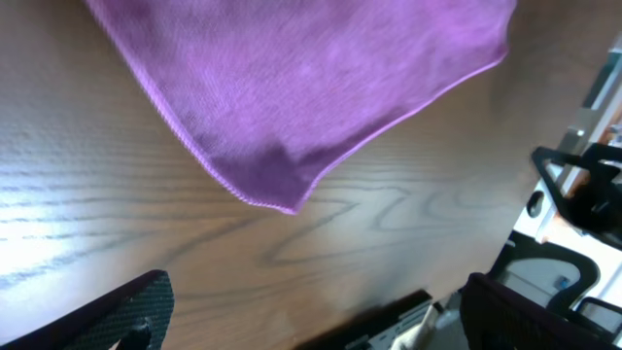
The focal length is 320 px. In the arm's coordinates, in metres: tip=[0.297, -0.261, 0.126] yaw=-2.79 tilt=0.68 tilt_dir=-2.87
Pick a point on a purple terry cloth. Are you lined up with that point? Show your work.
Purple terry cloth: pixel (279, 79)
Going straight down, the gripper lands at: (172, 148)
Offset right in the image ≈ 0.072 m
Offset up in the image ≈ 0.031 m
Image right, in the arm's axes = (cos(yaw), sin(yaw)) = (cos(-2.79), sin(-2.79)) = (-0.939, -0.344)
Image up, in the arm's axes = (-sin(yaw), cos(yaw)) = (0.344, -0.939)
Move = offset right × image right + offset up × image up = 0.072 × (-0.939, -0.344) + 0.031 × (0.344, -0.939) = (-0.057, -0.054) m
New position = tip + move = (0.297, -0.261) + (-0.057, -0.054) = (0.240, -0.315) m
Length of the move = √((-0.057)² + (-0.054)²) = 0.079 m
Lined up (within 0.02 m)? 0.079 ≥ 0.02, so no
